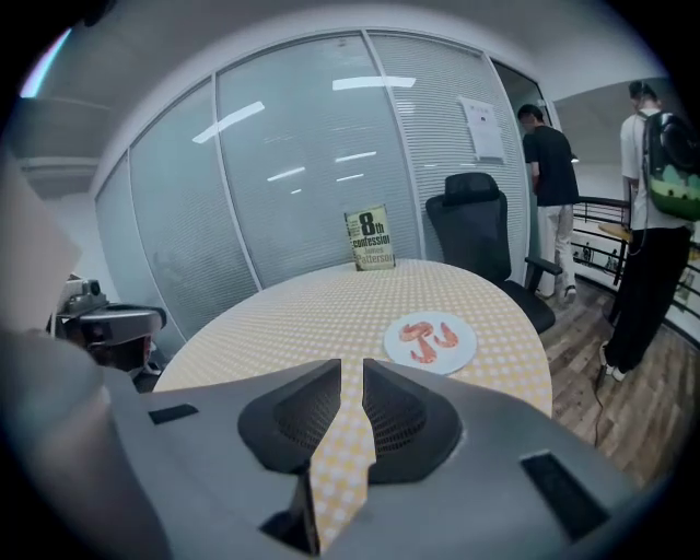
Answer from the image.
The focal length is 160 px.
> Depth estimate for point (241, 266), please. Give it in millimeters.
969 millimetres
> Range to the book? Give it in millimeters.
641 millimetres
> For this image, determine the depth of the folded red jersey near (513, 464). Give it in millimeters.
No folded red jersey visible
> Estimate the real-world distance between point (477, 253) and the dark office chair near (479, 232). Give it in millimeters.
122 millimetres
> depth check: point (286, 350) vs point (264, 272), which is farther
Point (264, 272)
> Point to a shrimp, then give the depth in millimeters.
(426, 357), 229 millimetres
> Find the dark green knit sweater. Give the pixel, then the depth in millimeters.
Can't see any dark green knit sweater
